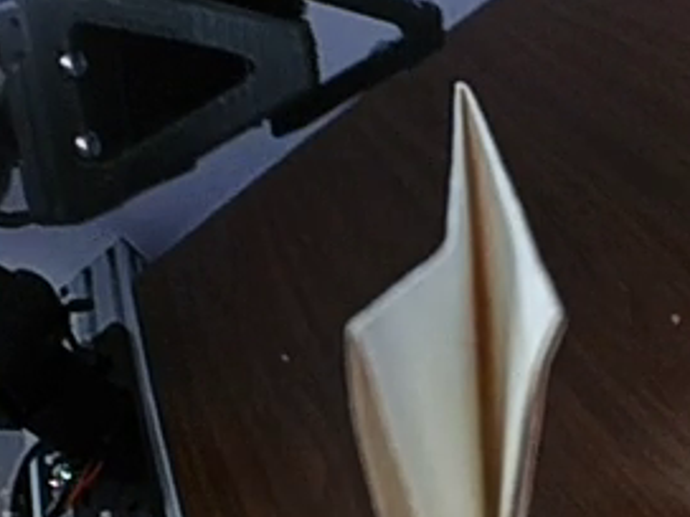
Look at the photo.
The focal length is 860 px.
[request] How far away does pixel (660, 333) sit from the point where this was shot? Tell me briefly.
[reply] Depth: 39.1cm.
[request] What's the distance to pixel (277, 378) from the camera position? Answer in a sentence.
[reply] The camera is 52.8cm from pixel (277, 378).
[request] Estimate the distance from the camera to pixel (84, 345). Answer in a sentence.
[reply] Pixel (84, 345) sits about 65.9cm away.
